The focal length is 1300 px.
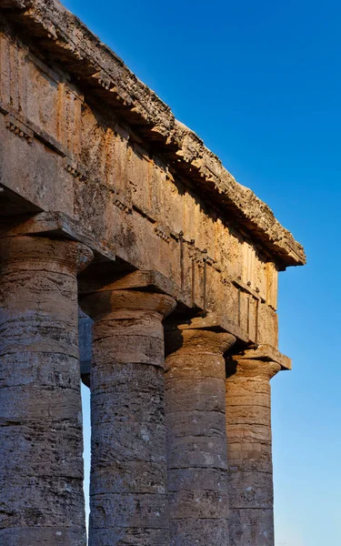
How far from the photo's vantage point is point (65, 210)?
19.4 metres

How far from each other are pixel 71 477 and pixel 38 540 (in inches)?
44.9

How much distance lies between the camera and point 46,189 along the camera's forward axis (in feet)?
62.0

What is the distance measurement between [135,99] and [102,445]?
5.73 meters

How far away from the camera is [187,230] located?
24547 millimetres

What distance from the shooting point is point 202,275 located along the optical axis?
25.0 meters

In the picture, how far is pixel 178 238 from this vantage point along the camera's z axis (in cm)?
2389

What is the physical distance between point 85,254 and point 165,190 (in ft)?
14.7

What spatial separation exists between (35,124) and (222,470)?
9047mm

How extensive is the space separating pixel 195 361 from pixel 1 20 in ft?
30.7

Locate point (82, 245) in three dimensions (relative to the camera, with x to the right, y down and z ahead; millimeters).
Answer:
(-1323, -416, 19438)

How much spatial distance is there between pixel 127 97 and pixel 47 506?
7.00 m

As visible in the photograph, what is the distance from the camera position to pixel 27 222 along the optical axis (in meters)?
18.7

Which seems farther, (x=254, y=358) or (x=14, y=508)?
(x=254, y=358)

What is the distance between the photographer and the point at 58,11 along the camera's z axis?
19125 mm

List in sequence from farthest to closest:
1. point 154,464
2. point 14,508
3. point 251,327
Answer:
point 251,327 → point 154,464 → point 14,508

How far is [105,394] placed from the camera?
21.6m

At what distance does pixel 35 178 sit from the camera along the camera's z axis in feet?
61.1

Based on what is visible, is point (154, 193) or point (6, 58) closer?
point (6, 58)

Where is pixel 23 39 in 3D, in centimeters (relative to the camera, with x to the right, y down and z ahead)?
(-213, -338, 1877)

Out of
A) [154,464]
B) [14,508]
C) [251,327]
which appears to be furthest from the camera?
[251,327]

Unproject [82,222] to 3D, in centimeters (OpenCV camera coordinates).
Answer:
(-136, -78, 1991)
